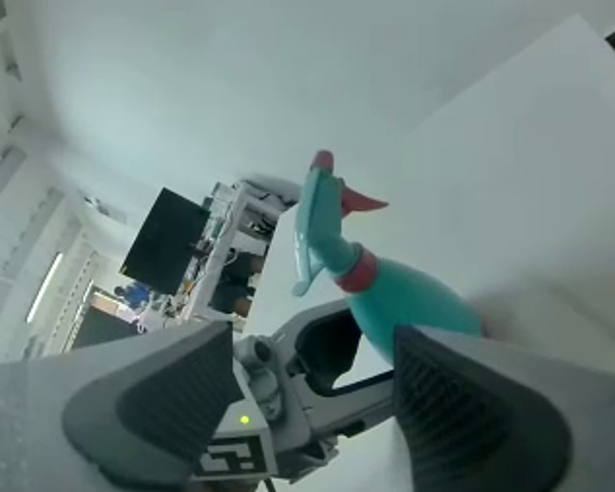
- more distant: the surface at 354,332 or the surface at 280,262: the surface at 280,262
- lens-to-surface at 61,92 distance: 1.518 m
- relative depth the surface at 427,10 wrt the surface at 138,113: -0.822 m
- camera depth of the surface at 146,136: 1.779 m
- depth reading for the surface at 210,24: 0.955 m
